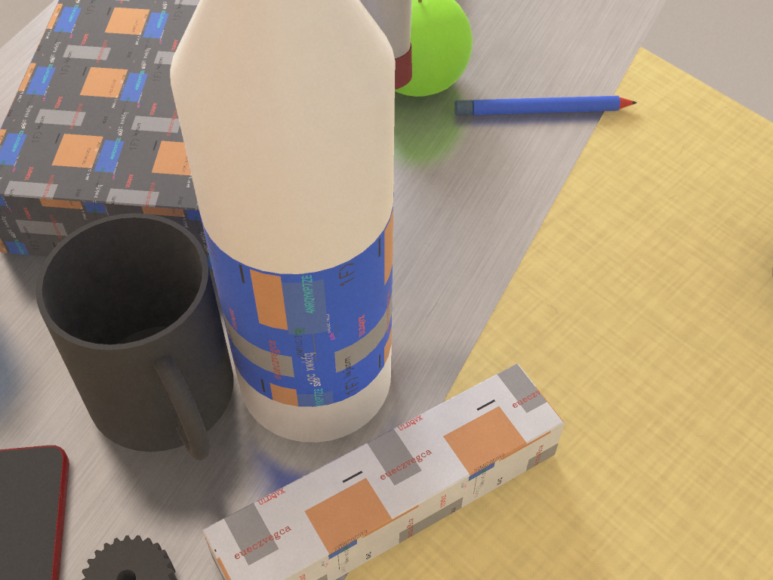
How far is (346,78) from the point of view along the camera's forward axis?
36.4 cm

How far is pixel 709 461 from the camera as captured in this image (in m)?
0.55

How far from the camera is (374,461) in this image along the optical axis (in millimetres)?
505

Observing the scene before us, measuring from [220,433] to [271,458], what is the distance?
33 mm

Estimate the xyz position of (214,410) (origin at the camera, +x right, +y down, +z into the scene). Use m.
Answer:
(-0.095, 0.066, 0.551)

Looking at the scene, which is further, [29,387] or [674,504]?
[29,387]

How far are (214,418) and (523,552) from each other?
7.20 inches

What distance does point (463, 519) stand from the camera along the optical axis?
0.53m

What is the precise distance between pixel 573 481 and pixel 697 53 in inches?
71.64

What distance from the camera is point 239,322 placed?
0.48 metres

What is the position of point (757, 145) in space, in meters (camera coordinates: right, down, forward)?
(0.256, -0.100, 0.689)

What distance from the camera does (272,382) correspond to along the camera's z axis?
507 mm

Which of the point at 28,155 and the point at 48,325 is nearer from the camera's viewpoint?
the point at 48,325

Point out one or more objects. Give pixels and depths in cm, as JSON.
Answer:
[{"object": "mug", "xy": [132, 302], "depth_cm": 56.9}]

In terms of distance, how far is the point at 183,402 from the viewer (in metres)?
0.47

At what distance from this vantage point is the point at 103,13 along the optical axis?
2.230ft

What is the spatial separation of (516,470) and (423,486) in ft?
0.20

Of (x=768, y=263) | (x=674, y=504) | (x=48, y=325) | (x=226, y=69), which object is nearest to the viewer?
(x=226, y=69)
